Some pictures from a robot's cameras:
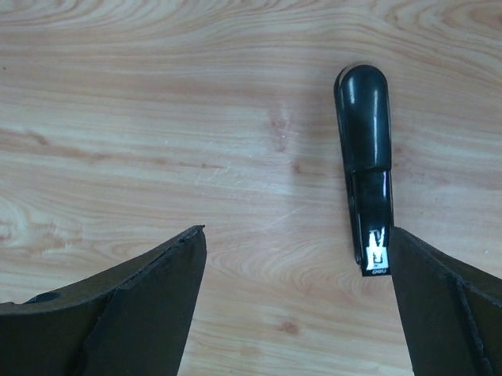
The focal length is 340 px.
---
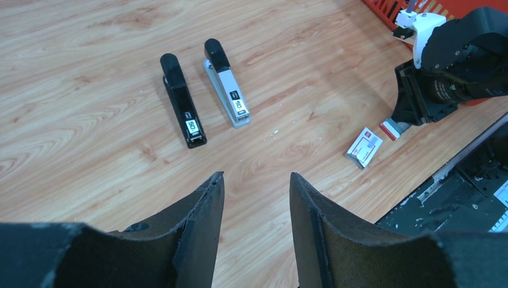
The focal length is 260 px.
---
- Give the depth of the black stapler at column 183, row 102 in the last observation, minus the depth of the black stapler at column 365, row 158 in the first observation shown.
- 7.3in
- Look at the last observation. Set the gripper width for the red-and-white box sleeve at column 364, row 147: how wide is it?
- Approximately 1.6in
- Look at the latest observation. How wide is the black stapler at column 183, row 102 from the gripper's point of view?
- Approximately 1.2in
